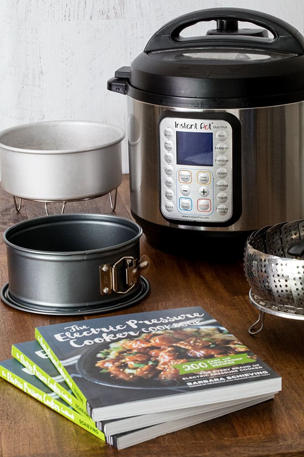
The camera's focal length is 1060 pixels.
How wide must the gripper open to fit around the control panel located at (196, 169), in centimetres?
9.6 centimetres
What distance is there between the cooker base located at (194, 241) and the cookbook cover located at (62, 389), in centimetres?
38.9 centimetres
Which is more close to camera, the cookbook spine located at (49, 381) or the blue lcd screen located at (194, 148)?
the cookbook spine
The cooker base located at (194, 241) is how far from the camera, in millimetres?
1417 millimetres
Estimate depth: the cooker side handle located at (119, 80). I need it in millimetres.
1509 millimetres
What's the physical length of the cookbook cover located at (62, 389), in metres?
0.266 metres
